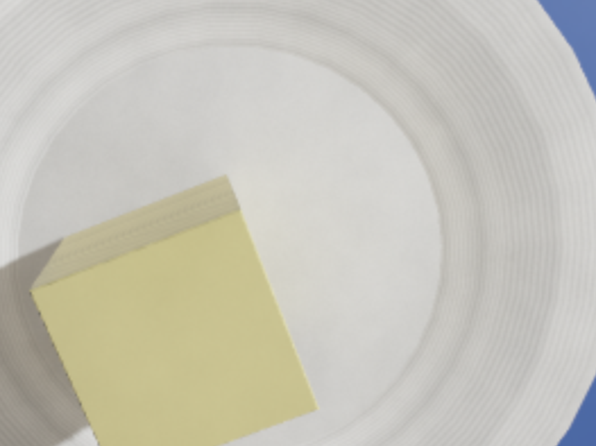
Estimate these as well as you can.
Q1. Between the plate at pixel (345, 173) and the block at pixel (171, 331), which is at greater depth?
A1. The plate.

Q2. What is the distance between the camera and pixel (62, 164)?
A2. 21.8cm.

Q3. Tell me how far into the scene pixel (313, 374) sits, measured from the camera.
A3. 24.8cm.

Q4. Report the depth value at pixel (223, 170).
A4. 22.7cm.

Q5. Looking at this photo, is pixel (148, 352) or pixel (499, 288) farther from where the picture was taken?
A5. Pixel (499, 288).

Q6. distance camera pixel (581, 37)
A6. 24.1cm.

Q7. Please tell me the depth of pixel (397, 141) as seen from the camera.
A7. 23.4cm.

